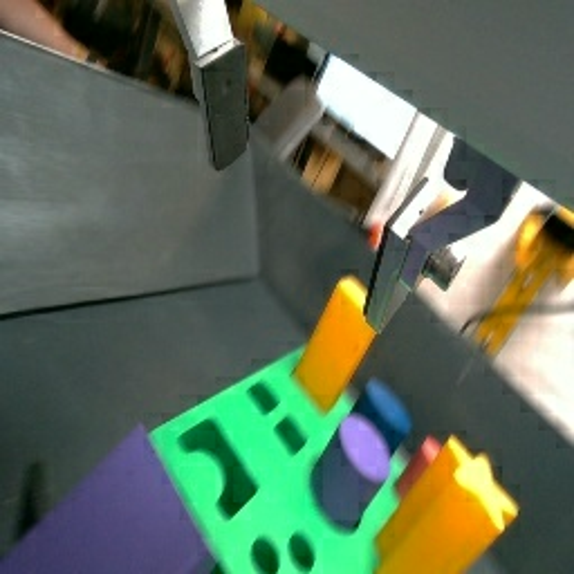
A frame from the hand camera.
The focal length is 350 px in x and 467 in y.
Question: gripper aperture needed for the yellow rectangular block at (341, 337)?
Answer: The yellow rectangular block at (341, 337): about 5.1 cm.

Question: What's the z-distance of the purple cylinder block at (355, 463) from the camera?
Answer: Looks like 27.1 cm.

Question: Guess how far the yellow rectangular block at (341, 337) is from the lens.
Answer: Close to 35.5 cm.

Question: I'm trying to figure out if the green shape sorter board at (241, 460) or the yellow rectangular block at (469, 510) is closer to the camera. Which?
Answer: Going with the yellow rectangular block.

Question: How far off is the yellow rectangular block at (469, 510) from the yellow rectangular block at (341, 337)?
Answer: Around 15.9 cm, point to point.

